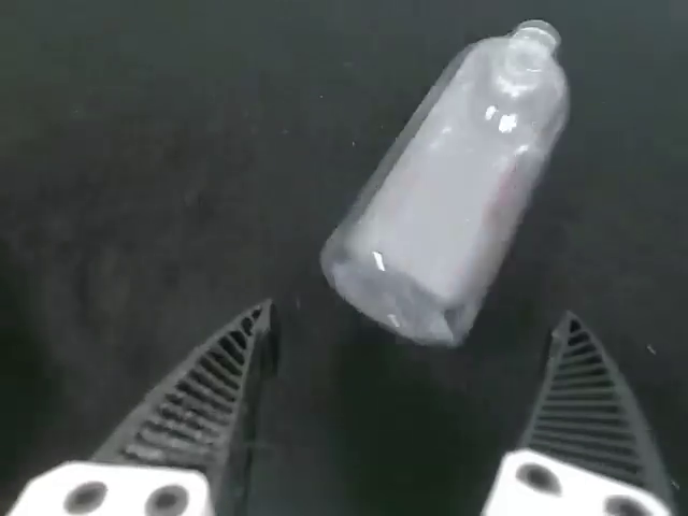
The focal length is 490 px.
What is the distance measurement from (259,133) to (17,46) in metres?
0.10

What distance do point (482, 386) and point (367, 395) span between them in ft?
0.11

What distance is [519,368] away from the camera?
14.0cm

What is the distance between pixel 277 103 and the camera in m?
0.17

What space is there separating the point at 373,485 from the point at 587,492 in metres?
0.07

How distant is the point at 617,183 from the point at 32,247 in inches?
7.38

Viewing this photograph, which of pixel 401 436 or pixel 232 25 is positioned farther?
pixel 232 25

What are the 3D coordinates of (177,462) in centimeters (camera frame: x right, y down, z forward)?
(-2.7, 3.6, 8.3)

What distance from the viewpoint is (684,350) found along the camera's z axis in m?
0.14

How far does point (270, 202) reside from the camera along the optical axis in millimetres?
158

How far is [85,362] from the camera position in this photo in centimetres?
14.1

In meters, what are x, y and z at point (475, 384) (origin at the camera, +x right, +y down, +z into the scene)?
(0.039, 0.037, 0.139)

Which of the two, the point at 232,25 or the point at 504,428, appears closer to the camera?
the point at 504,428

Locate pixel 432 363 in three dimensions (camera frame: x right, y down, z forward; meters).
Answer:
(0.027, 0.032, 0.141)

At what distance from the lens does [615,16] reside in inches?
7.28

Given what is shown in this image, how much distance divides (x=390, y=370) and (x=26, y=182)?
13.5cm

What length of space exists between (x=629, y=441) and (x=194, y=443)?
7.6cm

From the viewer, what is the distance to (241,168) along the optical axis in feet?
0.54

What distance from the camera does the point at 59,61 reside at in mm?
184

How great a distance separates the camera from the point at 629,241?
5.88 inches
